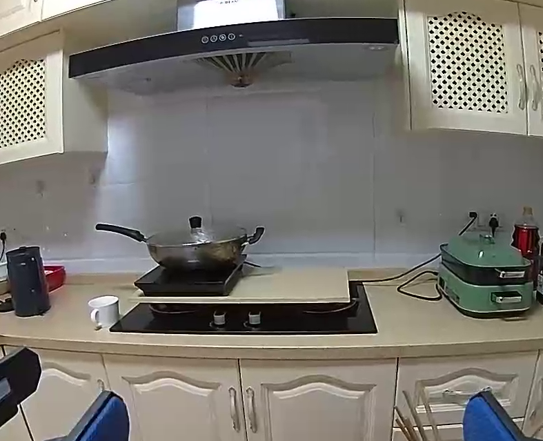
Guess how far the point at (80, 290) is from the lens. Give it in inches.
It's roughly 59.7in from the lens.
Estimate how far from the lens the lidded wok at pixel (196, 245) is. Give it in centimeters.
The lidded wok at pixel (196, 245) sits about 119.0cm away.
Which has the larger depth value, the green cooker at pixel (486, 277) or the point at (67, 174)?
That would be the point at (67, 174).
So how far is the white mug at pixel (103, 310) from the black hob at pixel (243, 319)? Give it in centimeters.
Around 40.6cm, point to point.
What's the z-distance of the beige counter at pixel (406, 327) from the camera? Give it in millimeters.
I'd say 1048mm.
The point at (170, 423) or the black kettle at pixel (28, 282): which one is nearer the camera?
The point at (170, 423) is the nearer one.
